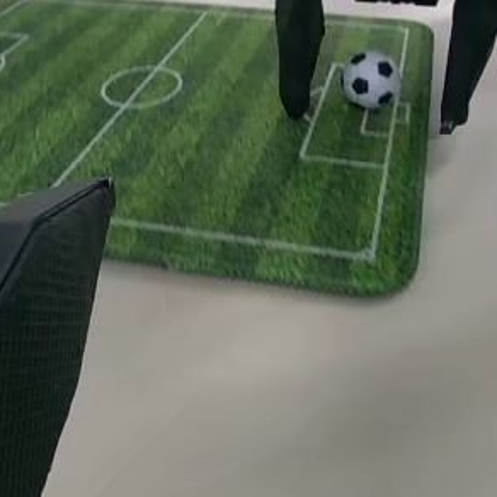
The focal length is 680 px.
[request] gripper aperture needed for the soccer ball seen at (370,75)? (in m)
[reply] About 0.023m.
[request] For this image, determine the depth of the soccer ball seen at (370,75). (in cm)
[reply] It's about 25.5cm away.
